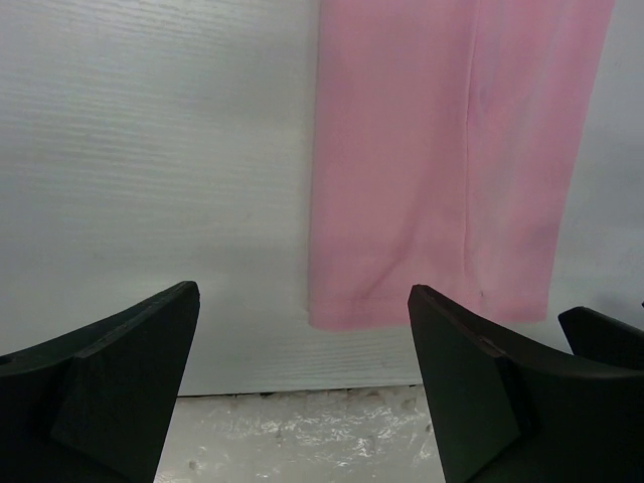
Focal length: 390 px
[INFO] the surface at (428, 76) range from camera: 208 mm
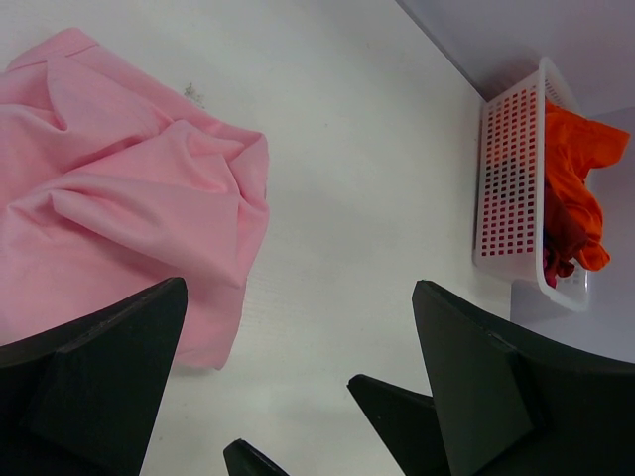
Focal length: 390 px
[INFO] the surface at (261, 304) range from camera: 323 mm
